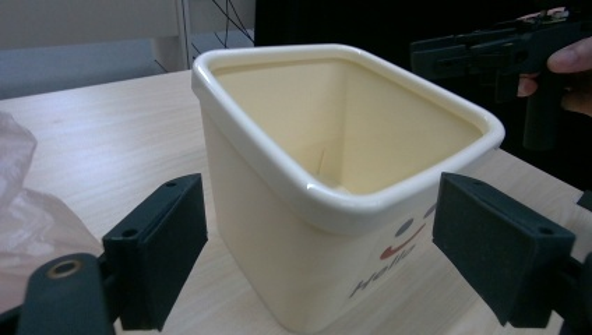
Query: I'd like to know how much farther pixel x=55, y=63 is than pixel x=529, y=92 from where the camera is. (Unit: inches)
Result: 64 inches
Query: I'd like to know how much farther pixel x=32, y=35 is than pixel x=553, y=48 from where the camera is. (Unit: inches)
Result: 42 inches
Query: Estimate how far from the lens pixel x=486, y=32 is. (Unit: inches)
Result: 11 inches
